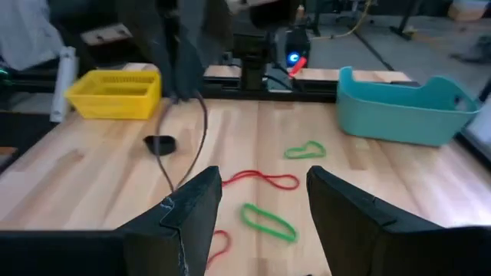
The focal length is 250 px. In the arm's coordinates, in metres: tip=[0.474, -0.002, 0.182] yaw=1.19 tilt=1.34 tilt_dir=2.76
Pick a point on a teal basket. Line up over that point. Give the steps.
Teal basket: pixel (416, 115)
Where the gripper would land: below the image
Gap right in the image: about 0.254 m
Gap up in the image: about 0.253 m
Image right, in the arm's axes = (cos(yaw), sin(yaw)) = (cos(1.19), sin(1.19)) = (0.372, 0.928)
Image up, in the arm's axes = (-sin(yaw), cos(yaw)) = (-0.928, 0.372)
Move = gap right * image right + gap up * image up = 0.254 * (0.372, 0.928) + 0.253 * (-0.928, 0.372) = (-0.140, 0.330) m
Target = tip + move = (0.474, -0.002) + (-0.140, 0.330) = (0.334, 0.328) m
Distance to move = sqrt((-0.140)^2 + 0.330^2) = 0.358 m
Lined up before the move (within 0.02 m)? 0.358 >= 0.02, so no
